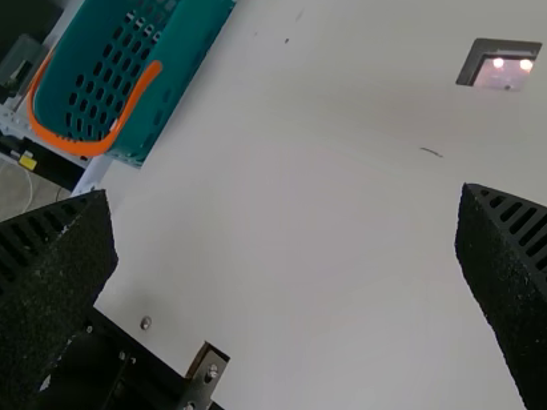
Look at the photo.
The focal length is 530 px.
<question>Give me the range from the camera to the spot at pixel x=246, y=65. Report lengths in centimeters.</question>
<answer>65.3 centimeters</answer>
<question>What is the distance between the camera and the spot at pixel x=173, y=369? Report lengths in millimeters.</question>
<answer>523 millimeters</answer>
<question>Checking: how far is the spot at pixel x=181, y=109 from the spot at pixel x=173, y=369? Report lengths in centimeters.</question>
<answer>33.4 centimeters</answer>
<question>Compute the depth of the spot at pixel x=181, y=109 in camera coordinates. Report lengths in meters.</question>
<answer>0.694 meters</answer>
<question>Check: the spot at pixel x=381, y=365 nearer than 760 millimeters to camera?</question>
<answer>yes</answer>
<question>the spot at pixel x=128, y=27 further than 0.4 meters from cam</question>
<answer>yes</answer>
